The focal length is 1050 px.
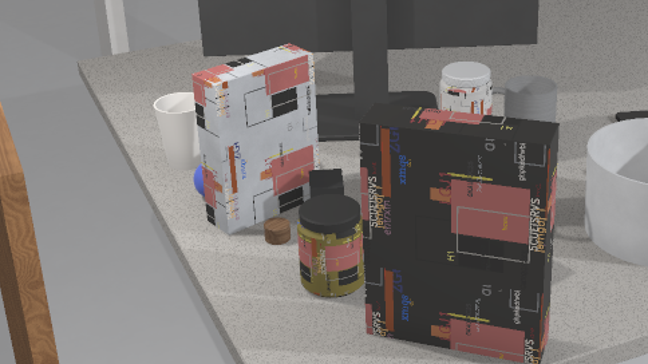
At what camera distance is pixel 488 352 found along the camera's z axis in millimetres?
1163

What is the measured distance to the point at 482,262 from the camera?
43.79 inches

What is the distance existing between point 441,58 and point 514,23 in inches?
12.50

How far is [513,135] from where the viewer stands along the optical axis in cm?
104.2

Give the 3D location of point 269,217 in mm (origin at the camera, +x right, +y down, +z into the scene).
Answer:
(-74, 48, 1456)

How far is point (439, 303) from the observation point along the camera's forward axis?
45.52 inches

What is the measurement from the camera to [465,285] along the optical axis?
1.134 metres

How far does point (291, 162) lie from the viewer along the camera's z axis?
1445mm

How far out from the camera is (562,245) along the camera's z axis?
4.458 ft

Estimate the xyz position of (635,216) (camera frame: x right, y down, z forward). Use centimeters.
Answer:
(37.9, 4.2, 128.2)

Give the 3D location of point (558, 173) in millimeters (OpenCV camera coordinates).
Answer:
(342, -13, 1532)

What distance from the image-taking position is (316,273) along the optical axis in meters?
1.263

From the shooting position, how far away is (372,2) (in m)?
1.607
